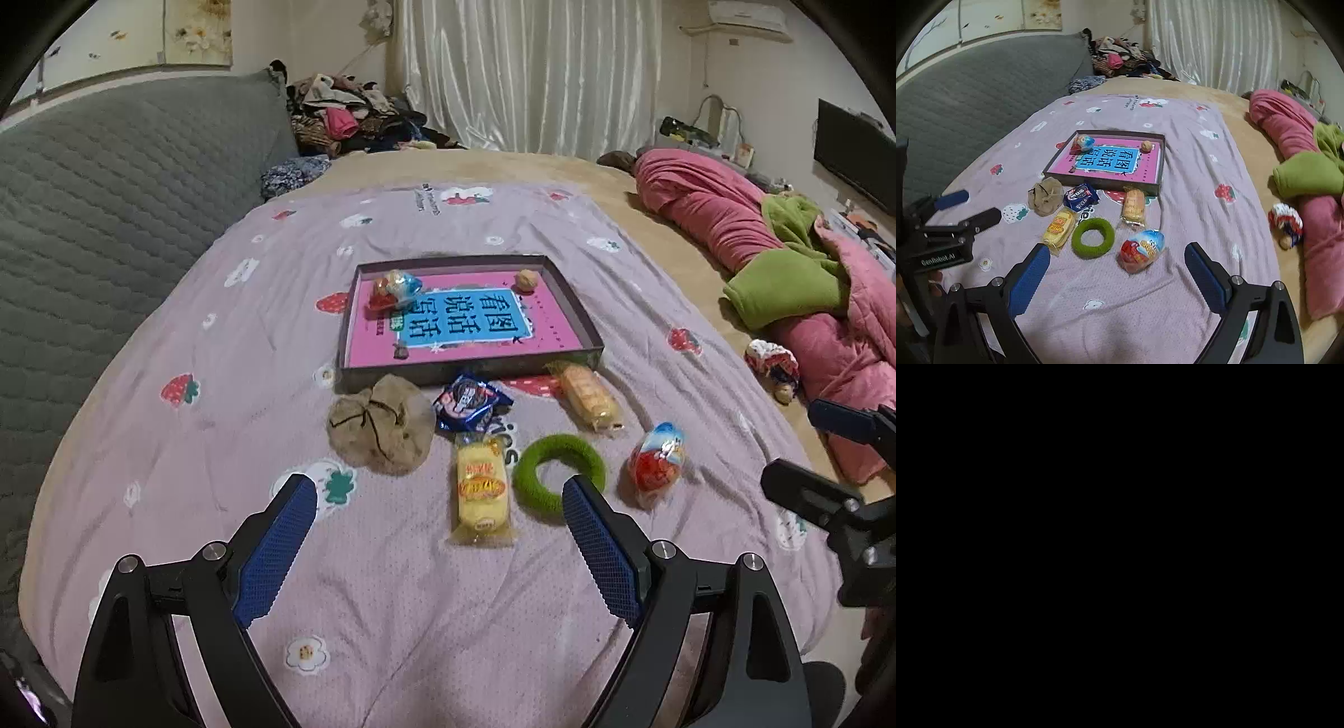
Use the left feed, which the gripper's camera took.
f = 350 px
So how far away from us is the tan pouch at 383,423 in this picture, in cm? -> 29.5 centimetres.
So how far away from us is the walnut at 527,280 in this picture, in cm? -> 48.1 centimetres.
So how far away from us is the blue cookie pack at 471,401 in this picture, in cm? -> 33.7 centimetres.
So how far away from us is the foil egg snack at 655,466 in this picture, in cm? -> 24.4 centimetres.
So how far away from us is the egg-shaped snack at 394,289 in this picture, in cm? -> 44.0 centimetres.
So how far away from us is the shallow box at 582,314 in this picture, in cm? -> 42.7 centimetres.
